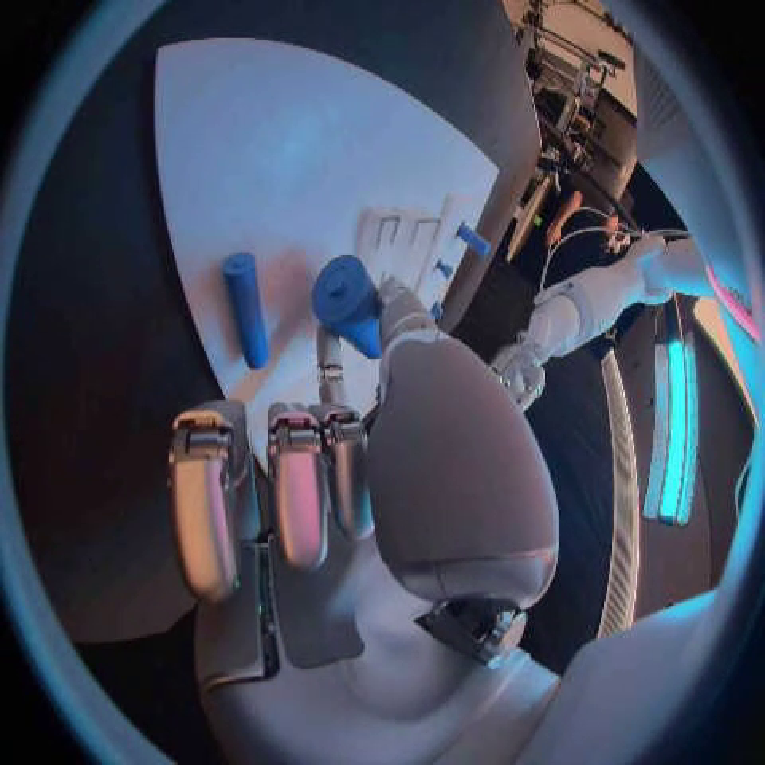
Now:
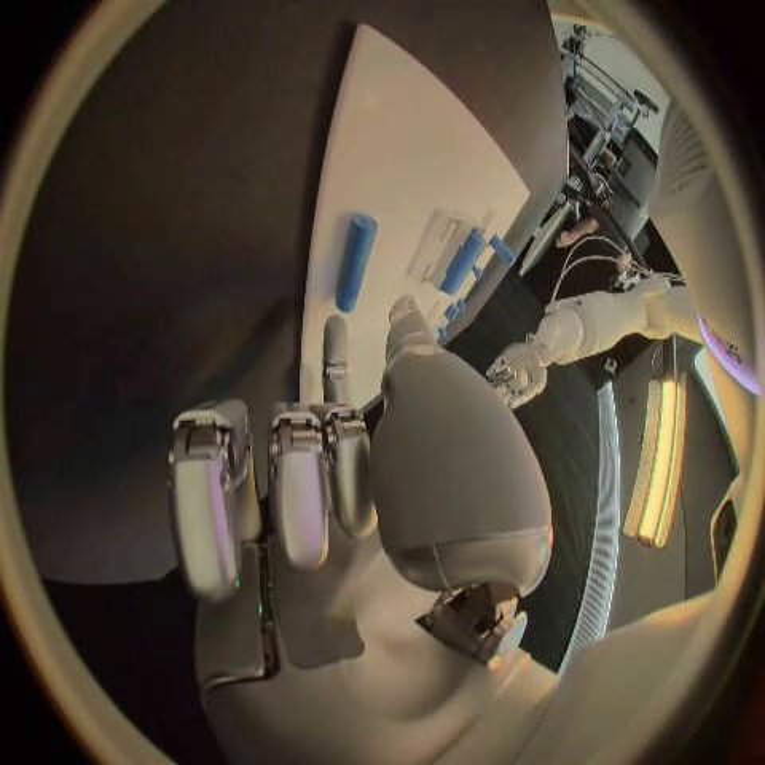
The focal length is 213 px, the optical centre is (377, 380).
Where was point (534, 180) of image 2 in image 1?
[504, 159]
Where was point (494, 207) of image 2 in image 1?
[455, 192]
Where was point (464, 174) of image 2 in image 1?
[395, 156]
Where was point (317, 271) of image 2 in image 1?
[211, 336]
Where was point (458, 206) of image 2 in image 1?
[398, 199]
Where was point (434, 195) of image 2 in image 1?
[353, 193]
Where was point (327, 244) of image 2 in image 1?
[210, 304]
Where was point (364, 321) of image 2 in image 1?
[304, 364]
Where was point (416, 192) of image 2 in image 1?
[322, 197]
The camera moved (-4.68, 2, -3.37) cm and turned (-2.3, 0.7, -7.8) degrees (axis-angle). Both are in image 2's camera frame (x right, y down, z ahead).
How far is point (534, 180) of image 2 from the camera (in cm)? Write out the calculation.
In image 1: (504, 159)
Lens distortion: too large to triangulate
Estimated depth ≈ 24.1 cm
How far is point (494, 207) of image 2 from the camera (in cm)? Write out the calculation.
In image 1: (455, 192)
Lens distortion: too large to triangulate
Estimated depth ≈ 21.3 cm
